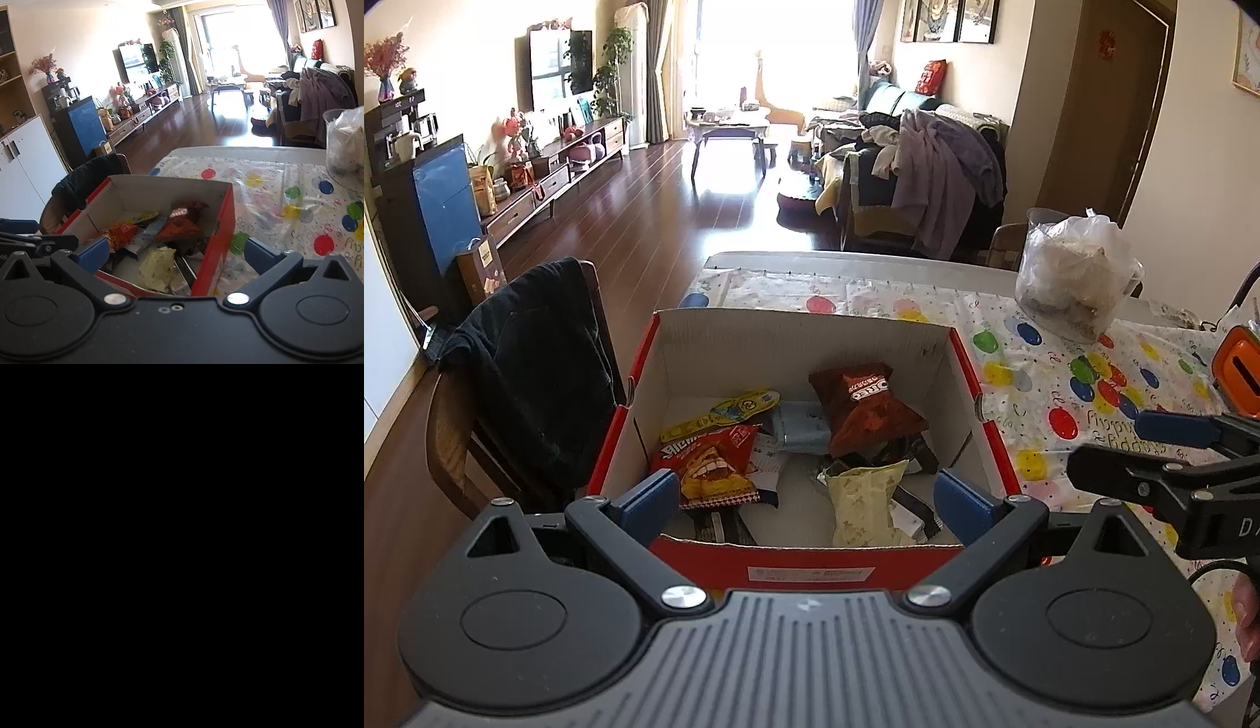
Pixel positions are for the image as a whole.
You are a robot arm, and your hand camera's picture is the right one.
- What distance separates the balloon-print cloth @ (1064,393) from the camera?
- approx. 48.1 cm
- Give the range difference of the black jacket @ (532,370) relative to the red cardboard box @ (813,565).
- approx. 27.3 cm
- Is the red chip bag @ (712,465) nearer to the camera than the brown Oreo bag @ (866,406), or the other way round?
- the red chip bag
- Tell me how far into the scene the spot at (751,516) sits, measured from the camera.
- approx. 33.4 cm
